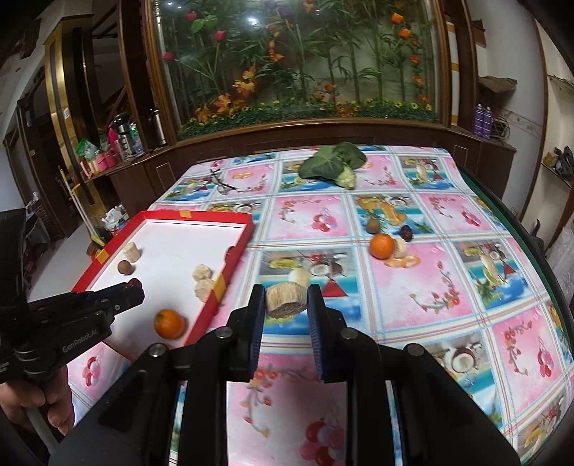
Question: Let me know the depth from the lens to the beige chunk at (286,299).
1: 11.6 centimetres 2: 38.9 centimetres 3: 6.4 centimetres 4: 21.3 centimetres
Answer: 1

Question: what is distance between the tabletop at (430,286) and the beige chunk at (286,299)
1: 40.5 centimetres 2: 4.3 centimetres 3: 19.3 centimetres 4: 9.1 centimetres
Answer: 3

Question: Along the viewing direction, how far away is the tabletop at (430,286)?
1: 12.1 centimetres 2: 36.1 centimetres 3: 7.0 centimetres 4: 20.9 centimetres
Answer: 4

